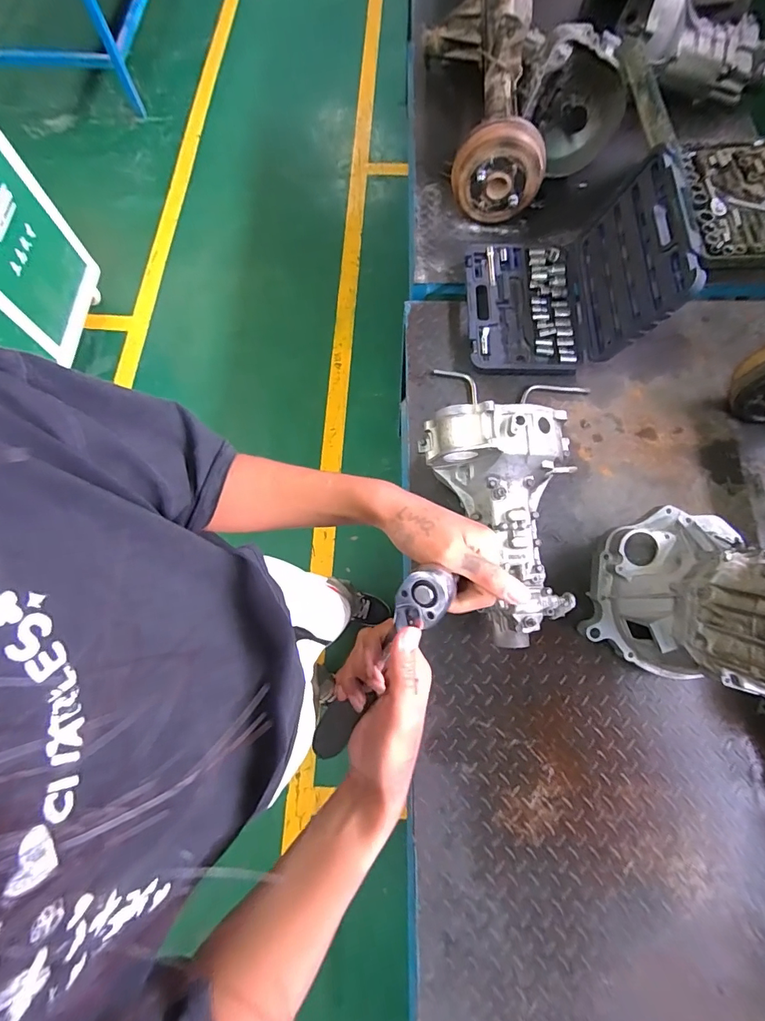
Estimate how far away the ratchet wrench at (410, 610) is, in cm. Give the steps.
Edge pixels: (442, 569), (321, 759)
Real size across the view ≈ 19.7 cm
Size in the image = √((442 - 321)² + (759 - 569)²) = 225 px
Focal length ≈ 440 px
Depth = focal length · real size / size in the image = 440 · 19.7 / 225 = 38.5 cm
